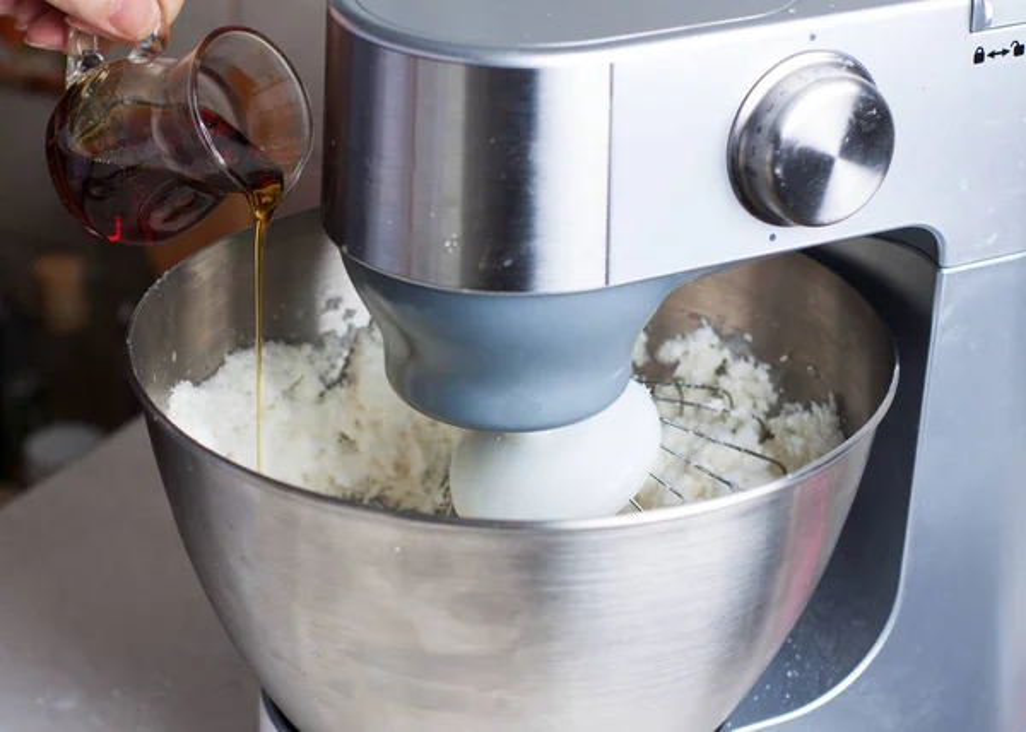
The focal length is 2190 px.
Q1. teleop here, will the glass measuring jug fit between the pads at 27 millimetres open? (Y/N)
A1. N.

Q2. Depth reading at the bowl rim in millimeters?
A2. 584 millimetres.

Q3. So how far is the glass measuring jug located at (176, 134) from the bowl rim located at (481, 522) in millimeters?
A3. 173 millimetres.

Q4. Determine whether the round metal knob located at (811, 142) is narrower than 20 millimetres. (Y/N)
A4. N.

